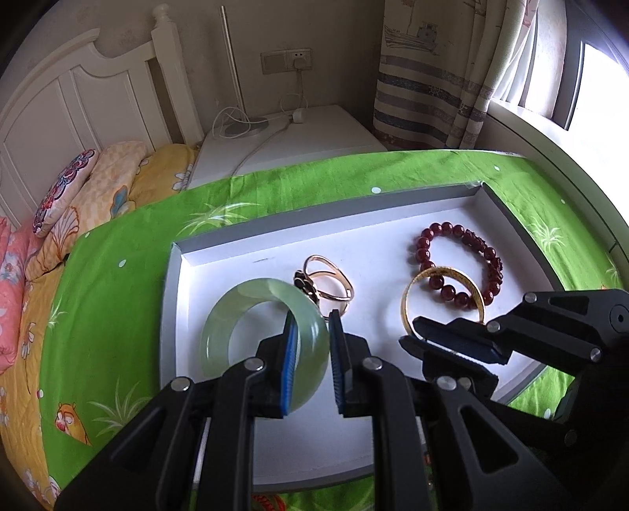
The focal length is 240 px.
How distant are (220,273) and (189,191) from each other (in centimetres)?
14.2

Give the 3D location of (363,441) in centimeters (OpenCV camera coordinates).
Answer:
(2.8, 10.3, 10.6)

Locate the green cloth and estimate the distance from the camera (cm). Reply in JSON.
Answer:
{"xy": [117, 251], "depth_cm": 20.4}

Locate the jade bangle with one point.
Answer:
[251,298]

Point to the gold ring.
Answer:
(330, 279)

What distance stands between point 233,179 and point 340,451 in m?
0.274

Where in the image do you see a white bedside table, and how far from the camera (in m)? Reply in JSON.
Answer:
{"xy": [291, 142], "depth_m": 0.602}

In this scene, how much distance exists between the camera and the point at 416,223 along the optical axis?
0.643 ft

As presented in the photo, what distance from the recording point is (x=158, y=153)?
0.662 m

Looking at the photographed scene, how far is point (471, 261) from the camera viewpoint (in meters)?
0.171

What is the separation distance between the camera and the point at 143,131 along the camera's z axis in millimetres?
636

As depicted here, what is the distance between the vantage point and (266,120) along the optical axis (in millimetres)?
718

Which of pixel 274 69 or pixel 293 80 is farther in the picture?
pixel 293 80

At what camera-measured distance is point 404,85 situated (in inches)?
19.37

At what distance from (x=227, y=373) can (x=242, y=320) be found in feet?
0.268

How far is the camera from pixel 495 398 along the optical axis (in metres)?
0.104

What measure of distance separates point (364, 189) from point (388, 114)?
1.650ft

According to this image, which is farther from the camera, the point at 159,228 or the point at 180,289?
the point at 159,228

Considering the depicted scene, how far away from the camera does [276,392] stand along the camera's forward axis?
0.230ft

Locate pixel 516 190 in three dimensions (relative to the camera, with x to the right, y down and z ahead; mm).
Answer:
(277, -93, 234)

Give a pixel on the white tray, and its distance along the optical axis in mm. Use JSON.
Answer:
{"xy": [172, 314], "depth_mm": 138}
